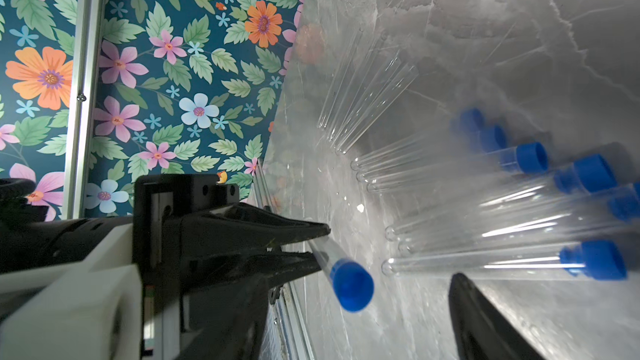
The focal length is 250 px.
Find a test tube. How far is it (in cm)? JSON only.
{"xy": [573, 260], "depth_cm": 11.3}
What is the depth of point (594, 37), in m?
0.13
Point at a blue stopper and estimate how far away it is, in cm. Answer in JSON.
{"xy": [597, 254], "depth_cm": 10.6}
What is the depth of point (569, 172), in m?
0.13
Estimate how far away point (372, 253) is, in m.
0.25
